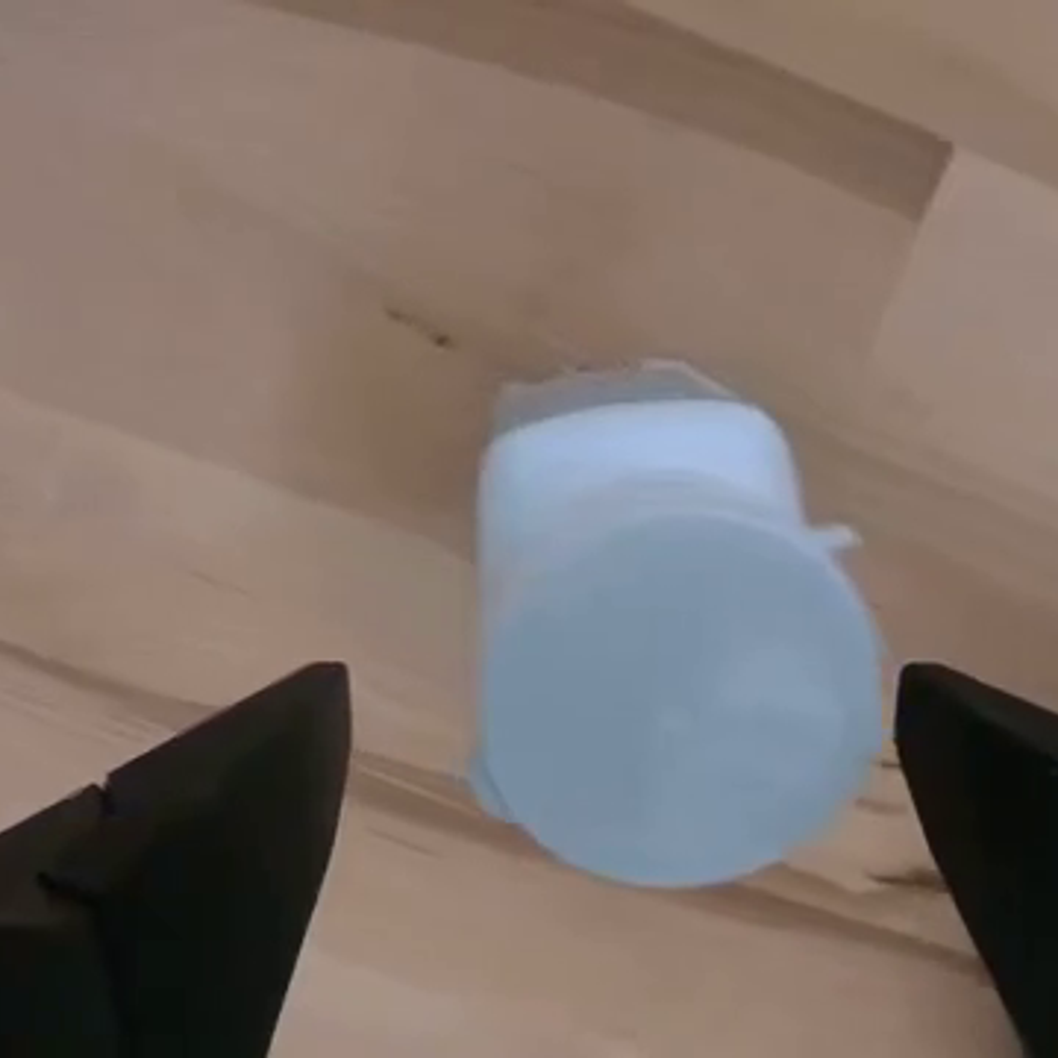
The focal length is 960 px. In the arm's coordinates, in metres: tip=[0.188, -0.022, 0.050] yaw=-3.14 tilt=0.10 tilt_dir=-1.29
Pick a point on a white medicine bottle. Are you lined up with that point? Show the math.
White medicine bottle: pixel (648, 601)
Going straight down, the gripper lands at: (638, 697)
Offset right in the image ~ -0.001 m
Offset up in the image ~ 0.017 m
Image right, in the arm's axes = (cos(yaw), sin(yaw)) = (cos(-3.14), sin(-3.14)) = (-1.000, -0.002)
Image up, in the arm's axes = (-sin(yaw), cos(yaw)) = (0.002, -1.000)
Move = offset right * image right + offset up * image up = -0.001 * (-1.000, -0.002) + 0.017 * (0.002, -1.000) = (0.001, -0.017) m
Target = tip + move = (0.188, -0.022) + (0.001, -0.017) = (0.189, -0.039) m
Distance to move = sqrt(0.001**2 + (-0.017)**2) = 0.017 m
Lined up (within 0.02 m)? 0.017 < 0.02, so yes
